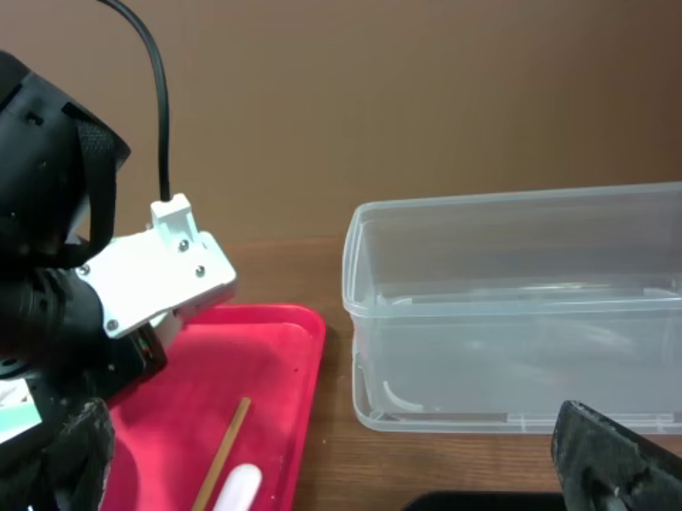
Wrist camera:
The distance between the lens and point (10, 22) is 0.54 m.
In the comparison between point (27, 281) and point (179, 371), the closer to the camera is point (27, 281).
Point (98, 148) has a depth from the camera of 0.19 m.
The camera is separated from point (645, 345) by 0.28 m.
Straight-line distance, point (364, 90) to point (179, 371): 0.37 m.
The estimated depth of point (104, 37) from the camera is 0.54 m.
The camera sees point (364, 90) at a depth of 0.54 m.
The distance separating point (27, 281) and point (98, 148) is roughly 0.07 m.
